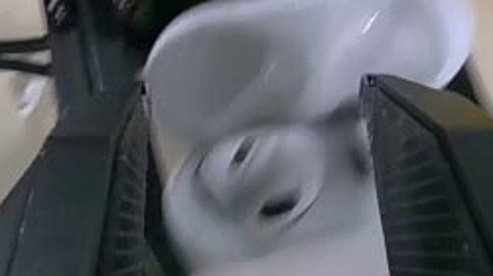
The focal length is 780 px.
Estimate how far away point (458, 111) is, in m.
0.084
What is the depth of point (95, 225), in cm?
6.8
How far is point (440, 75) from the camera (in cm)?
12.6
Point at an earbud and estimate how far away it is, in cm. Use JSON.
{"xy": [261, 174], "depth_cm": 12.7}
